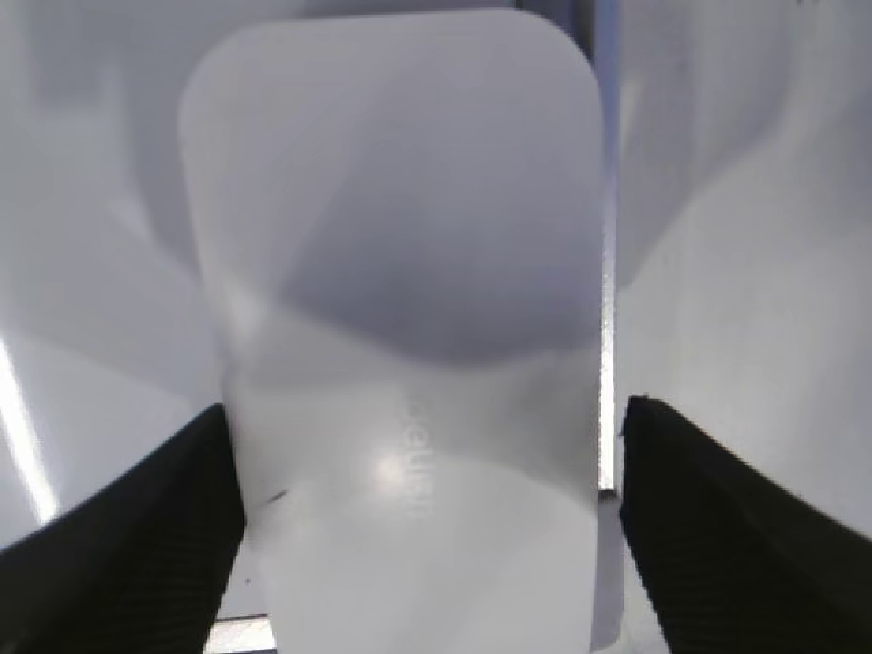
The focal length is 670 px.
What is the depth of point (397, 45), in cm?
9.4
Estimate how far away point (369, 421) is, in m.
0.108
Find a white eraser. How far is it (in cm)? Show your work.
Location: (397, 273)
Edges: (222, 331), (600, 331)
Span in pixels = 600 - 222 = 378 px
Physical span ≈ 5.8 cm
Depth = focal length × physical span / span in pixels = 670 × 5.8 / 378 = 10.3 cm
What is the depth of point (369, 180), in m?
0.097
